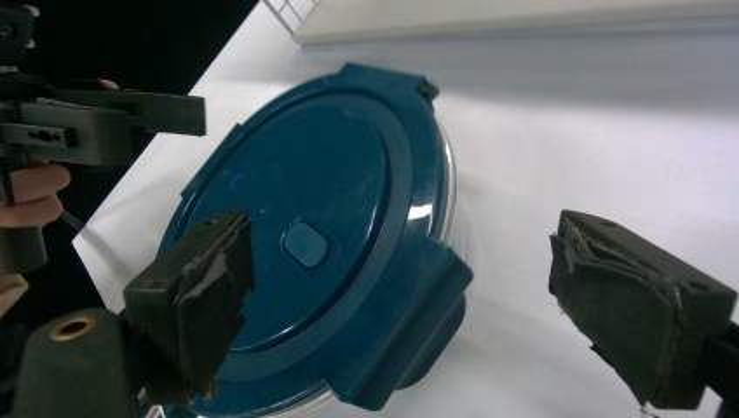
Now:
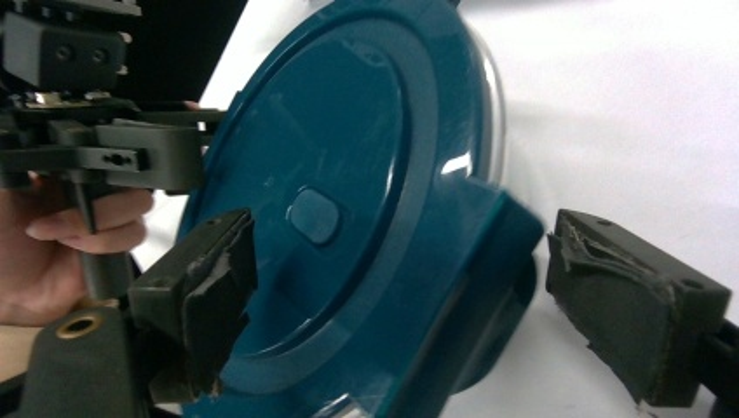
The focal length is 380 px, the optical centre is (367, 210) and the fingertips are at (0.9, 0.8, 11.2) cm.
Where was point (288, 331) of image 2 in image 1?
[273, 333]
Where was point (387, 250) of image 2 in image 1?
[362, 278]
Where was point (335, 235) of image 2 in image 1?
[322, 262]
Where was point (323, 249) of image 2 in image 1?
[311, 272]
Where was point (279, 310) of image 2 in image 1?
[265, 317]
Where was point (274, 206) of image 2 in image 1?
[270, 230]
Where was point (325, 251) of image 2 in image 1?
[312, 273]
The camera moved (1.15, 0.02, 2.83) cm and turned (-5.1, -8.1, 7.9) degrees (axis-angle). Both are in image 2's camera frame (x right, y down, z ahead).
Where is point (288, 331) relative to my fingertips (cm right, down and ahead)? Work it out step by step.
Match in image 1: (273, 333)
Lens distortion: small
With the camera's turn undone = (273, 333) rotated by (5.1, 8.1, -7.9) degrees = (344, 302)
Disparity in x = 344 - 288 = 56 px
Pixels from centre = 344 - 367 = -23 px
Depth = (focal length * move right - pixels from centre * move ahead) / disparity = (380 * 1.15 - (-23) * 2.83) / 56 = (437 - (-65.09)) / 56 = 502.09 / 56 = 9.0 cm
Right of the camera = (x - centre x) * depth / focal length = (288 - 367) * 9.0 / 380 = -1.9 cm
Down from the camera = (y - centre y) * depth / focal length = (331 - 210) * 9.0 / 380 = 2.9 cm
From the fingertips = (right, down, depth) - fingertips = (-1.9, 2.9, 9.0) - (0.9, 0.8, 11.2) = (-2.8, 2.1, -2.2) cm
Is that point where the fingertips would close? maybe
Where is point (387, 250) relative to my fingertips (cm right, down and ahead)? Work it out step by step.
Match in image 1: (362, 278)
Lens distortion: small
With the camera's turn undone = (362, 278) rotated by (5.1, 8.1, -7.9) degrees = (423, 240)
Disparity in x = 423 - 387 = 36 px
Pixels from centre = 423 - 367 = 56 px
Depth = (focal length * move right - pixels from centre * move ahead) / disparity = (380 * 1.15 - 56 * 2.83) / 36 = (437 - 158.48) / 36 = 278.52 / 36 = 7.7 cm
Right of the camera = (x - centre x) * depth / focal length = (387 - 367) * 7.7 / 380 = 0.4 cm
Down from the camera = (y - centre y) * depth / focal length = (250 - 210) * 7.7 / 380 = 0.8 cm
From the fingertips = (right, down, depth) - fingertips = (0.4, 0.8, 7.7) - (0.9, 0.8, 11.2) = (-0.5, 0.0, -3.5) cm
Is that point where the fingertips would close? maybe
